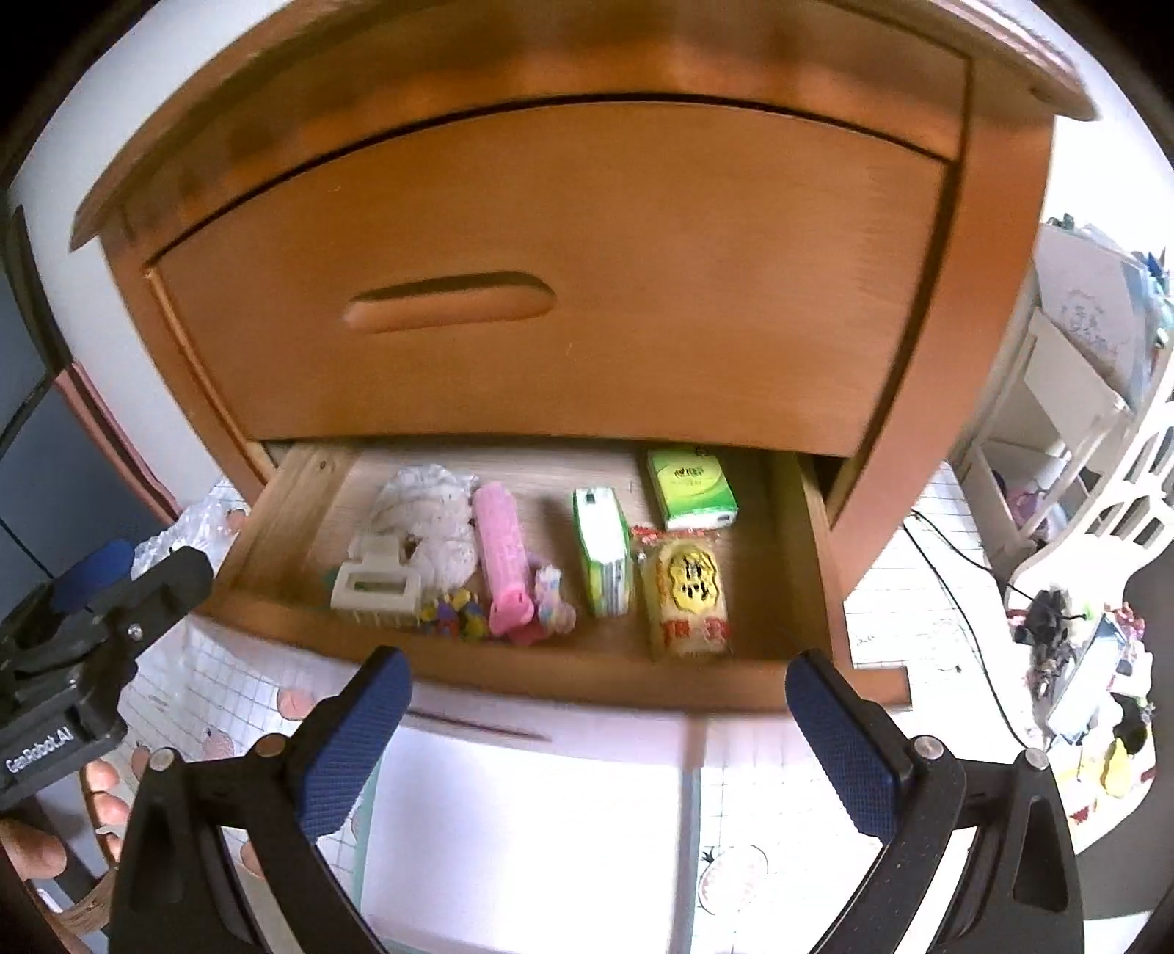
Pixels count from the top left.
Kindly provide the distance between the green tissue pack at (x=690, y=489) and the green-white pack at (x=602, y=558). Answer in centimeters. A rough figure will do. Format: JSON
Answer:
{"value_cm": 10}
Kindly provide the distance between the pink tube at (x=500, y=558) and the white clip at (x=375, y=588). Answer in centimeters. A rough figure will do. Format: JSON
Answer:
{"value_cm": 8}
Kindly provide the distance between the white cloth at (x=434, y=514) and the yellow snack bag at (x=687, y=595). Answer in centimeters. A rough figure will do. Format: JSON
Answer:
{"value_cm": 16}
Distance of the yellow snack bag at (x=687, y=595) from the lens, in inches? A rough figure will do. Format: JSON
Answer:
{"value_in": 9}
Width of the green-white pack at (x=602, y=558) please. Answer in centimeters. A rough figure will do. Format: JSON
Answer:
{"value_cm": 2}
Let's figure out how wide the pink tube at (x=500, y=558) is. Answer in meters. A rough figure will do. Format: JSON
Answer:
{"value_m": 0.03}
